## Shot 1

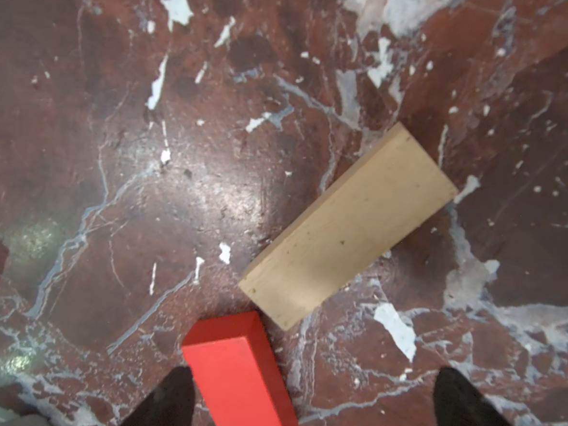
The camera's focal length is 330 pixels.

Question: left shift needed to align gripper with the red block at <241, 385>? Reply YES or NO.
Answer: YES

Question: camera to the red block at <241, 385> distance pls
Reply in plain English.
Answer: The estimated depth of the red block at <241, 385> from the camera is 131 mm.

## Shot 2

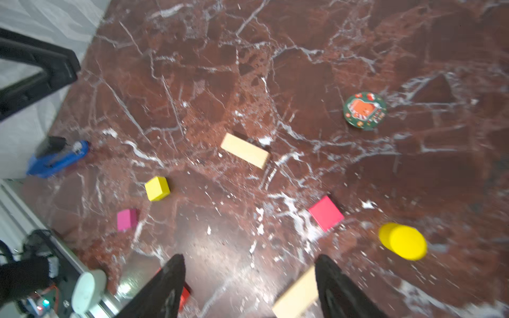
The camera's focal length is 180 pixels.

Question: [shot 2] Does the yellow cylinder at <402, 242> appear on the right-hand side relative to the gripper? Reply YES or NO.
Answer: YES

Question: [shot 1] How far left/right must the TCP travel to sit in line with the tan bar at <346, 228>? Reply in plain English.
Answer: Compared with the fingertips, the tan bar at <346, 228> sits off to the side by 13 mm to the right.

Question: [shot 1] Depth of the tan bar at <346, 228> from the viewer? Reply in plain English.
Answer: The range from the camera to the tan bar at <346, 228> is 104 mm.

